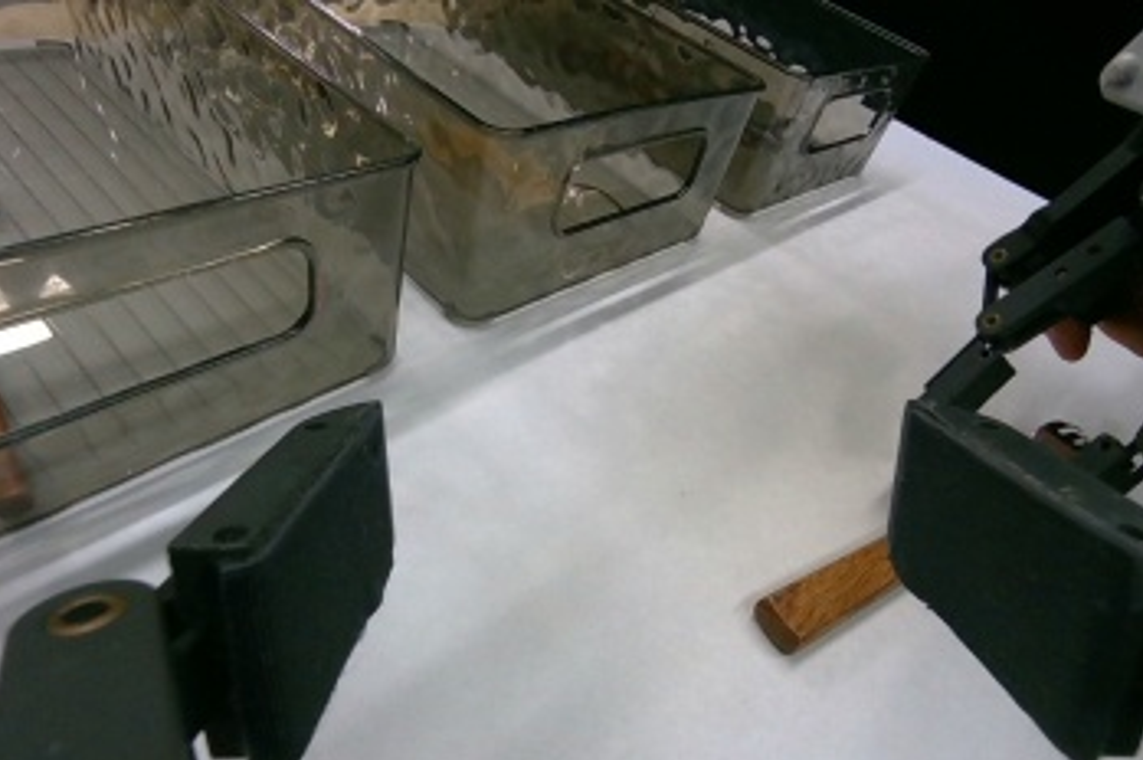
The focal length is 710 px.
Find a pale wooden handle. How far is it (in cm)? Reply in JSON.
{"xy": [800, 610], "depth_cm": 19.5}
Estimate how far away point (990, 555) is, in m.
0.080
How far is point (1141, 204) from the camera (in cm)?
20.4
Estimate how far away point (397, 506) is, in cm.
19.9
